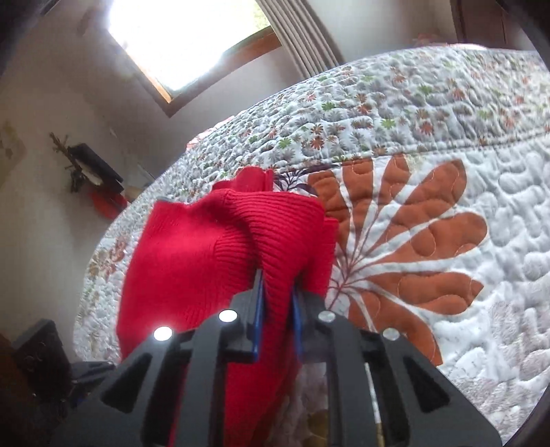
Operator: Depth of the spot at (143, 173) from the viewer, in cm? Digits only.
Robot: 238.9
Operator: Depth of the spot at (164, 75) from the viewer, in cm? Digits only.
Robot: 150.9
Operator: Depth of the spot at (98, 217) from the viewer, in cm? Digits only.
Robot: 179.3
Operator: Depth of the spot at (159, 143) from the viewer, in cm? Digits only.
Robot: 211.4
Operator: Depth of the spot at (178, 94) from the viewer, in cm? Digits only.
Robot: 168.0
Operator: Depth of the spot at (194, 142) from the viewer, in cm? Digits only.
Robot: 141.4
